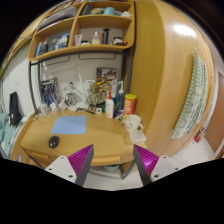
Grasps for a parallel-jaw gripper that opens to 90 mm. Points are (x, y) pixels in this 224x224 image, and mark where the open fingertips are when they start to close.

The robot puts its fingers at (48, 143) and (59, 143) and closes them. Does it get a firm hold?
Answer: Yes

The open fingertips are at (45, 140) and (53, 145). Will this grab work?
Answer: No

